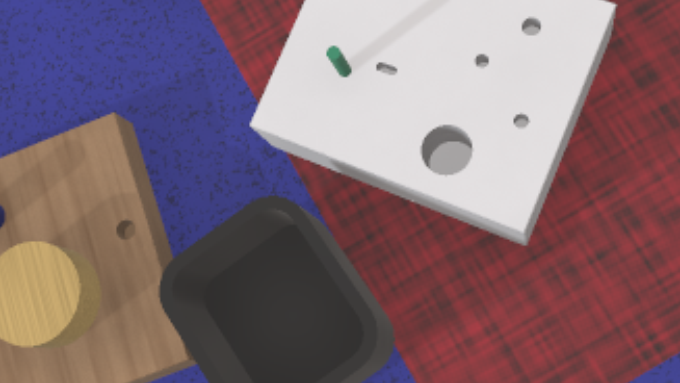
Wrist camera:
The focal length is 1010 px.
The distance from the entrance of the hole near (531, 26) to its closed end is 11mm.
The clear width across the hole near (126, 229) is 10mm.
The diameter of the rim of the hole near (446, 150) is 23mm.
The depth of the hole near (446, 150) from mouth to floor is 31mm.
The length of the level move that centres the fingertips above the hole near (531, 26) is 169mm.
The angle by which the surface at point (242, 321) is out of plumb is 90°.
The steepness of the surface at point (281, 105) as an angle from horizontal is 0°.
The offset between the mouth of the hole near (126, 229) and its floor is 10mm.
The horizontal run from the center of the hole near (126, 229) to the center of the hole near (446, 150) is 161mm.
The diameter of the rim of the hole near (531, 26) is 9mm.
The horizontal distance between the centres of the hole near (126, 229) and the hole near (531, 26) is 215mm.
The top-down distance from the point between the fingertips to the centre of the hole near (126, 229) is 209mm.
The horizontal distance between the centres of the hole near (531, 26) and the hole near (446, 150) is 68mm.
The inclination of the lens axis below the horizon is 74°.
